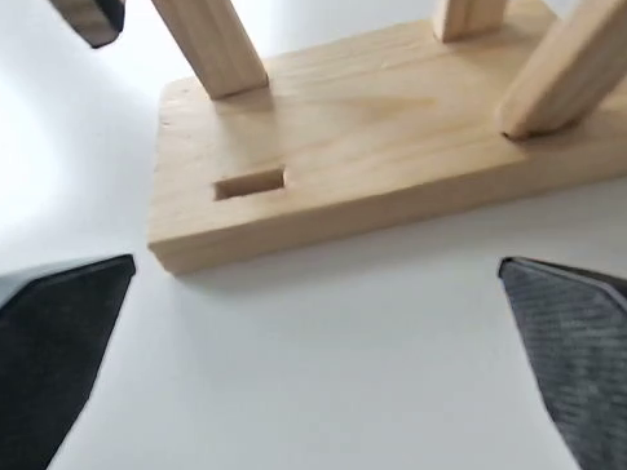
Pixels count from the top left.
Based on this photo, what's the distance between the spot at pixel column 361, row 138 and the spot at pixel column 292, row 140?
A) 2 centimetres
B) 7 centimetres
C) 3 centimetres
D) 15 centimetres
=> C
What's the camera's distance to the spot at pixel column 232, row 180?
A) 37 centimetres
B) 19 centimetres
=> B
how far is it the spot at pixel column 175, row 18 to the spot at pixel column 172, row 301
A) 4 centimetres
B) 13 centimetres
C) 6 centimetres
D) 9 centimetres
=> B
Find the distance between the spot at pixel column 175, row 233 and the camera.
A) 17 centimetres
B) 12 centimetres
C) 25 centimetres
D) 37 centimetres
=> A
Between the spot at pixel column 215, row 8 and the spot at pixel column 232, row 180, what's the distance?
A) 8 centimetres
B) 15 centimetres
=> A
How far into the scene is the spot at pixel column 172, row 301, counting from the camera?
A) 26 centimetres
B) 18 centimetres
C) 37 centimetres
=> B
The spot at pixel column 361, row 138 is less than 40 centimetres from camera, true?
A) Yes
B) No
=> A
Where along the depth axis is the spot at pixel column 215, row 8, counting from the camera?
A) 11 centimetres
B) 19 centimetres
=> B
